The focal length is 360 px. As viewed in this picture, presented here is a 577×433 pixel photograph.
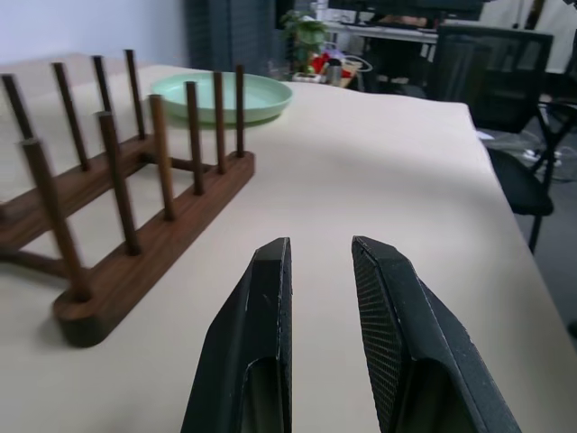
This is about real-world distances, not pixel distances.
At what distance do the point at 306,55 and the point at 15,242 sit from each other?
1.065m

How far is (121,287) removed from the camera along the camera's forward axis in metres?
0.193

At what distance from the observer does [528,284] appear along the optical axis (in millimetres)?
238

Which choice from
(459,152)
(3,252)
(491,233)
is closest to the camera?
(3,252)

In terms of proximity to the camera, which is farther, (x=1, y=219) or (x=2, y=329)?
(x=1, y=219)

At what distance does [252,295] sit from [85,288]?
147 mm

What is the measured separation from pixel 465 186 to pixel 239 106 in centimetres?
23.4

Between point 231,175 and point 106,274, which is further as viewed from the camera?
point 231,175

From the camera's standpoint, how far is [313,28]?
41.70 inches

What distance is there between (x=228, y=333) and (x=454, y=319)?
4.3 cm

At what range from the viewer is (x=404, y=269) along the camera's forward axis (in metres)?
0.077

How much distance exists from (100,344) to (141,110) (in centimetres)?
23.8

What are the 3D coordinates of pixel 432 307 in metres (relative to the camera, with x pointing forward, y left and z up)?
(0.068, -0.028, -0.018)

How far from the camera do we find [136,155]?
33.8 centimetres

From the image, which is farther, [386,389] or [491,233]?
[491,233]

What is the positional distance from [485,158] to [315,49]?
2.769ft

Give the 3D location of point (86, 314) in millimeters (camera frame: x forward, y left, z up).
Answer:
(174, 100, -49)

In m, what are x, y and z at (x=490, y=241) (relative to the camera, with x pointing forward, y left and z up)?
(0.278, -0.159, -0.020)

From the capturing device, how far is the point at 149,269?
0.213 meters

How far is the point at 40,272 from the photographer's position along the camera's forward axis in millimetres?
219

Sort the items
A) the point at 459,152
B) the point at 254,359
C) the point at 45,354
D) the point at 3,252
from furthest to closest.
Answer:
the point at 459,152
the point at 3,252
the point at 45,354
the point at 254,359

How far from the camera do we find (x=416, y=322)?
6.4 centimetres

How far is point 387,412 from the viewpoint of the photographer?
0.222ft
